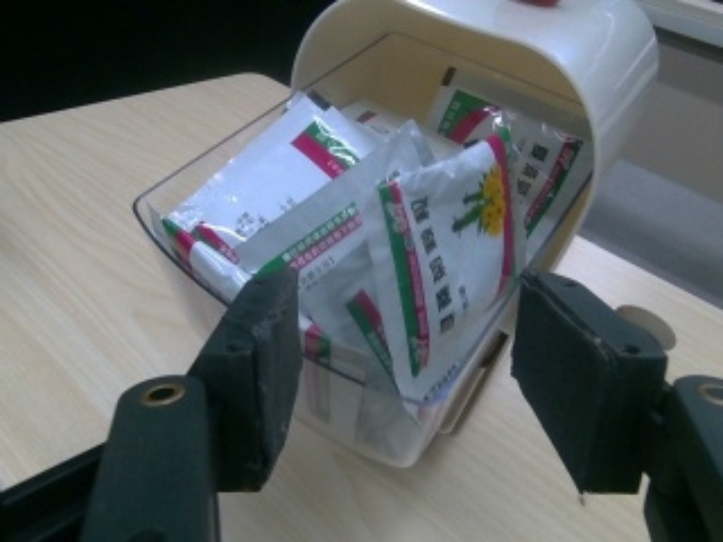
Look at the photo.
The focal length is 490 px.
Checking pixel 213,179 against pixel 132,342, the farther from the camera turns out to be pixel 132,342.
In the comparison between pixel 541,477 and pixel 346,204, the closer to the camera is pixel 346,204.
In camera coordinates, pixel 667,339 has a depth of thirty-eight centimetres.
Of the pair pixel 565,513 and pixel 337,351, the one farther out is pixel 565,513.
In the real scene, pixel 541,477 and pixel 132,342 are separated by twenty-five centimetres, point to point.
